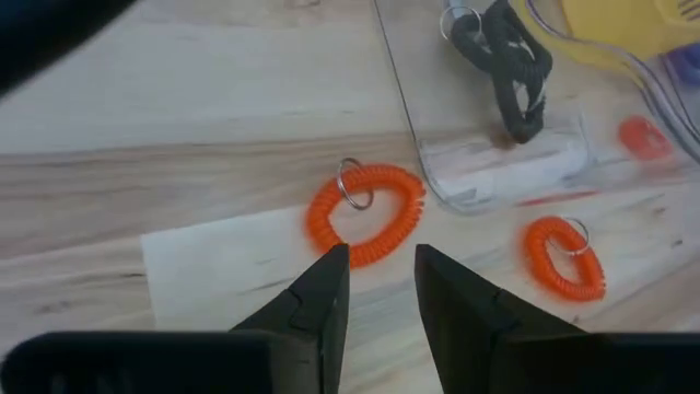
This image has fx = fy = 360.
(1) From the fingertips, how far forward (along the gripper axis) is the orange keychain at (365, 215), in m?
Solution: It's 0.057 m.
